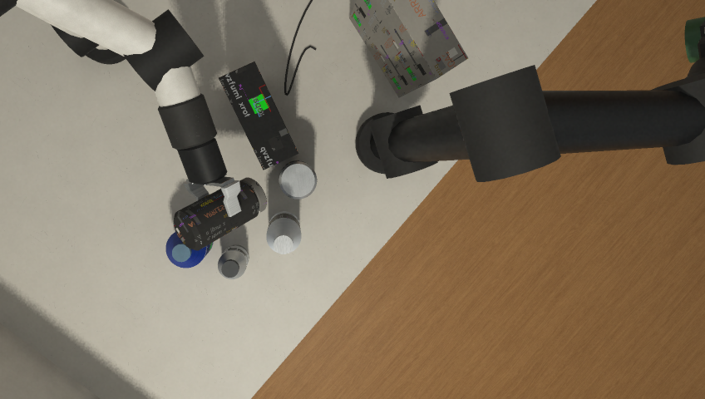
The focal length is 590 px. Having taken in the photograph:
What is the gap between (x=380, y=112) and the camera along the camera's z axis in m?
1.155

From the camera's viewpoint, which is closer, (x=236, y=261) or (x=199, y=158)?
(x=199, y=158)

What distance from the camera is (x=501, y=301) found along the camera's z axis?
2.168 metres

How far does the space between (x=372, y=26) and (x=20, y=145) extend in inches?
26.67

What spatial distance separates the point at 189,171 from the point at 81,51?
30.3cm

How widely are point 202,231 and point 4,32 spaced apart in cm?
58.6

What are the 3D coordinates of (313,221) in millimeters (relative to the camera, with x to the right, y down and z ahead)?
(-76, 43, 1158)

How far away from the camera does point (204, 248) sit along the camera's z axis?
3.384 ft

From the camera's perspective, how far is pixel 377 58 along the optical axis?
3.669ft

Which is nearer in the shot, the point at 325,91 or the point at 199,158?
the point at 199,158

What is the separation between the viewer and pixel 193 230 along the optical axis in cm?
84.2

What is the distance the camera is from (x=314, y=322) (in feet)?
3.852

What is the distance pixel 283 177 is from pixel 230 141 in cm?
17.0

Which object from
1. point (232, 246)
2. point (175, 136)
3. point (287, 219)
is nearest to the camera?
point (175, 136)

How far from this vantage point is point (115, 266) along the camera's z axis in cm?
112.5

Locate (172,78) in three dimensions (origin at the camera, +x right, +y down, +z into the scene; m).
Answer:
(-0.244, -0.164, 0.802)

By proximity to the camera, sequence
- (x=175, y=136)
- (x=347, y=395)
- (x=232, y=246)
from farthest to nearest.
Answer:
(x=347, y=395)
(x=232, y=246)
(x=175, y=136)

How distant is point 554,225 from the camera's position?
2167 mm

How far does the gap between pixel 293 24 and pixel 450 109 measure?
1.734 ft

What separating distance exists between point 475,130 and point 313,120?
1.939 feet

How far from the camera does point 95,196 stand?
1111 millimetres

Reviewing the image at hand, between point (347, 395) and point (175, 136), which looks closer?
point (175, 136)

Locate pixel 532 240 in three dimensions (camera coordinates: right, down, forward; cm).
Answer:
(65.7, 15.0, 216.2)
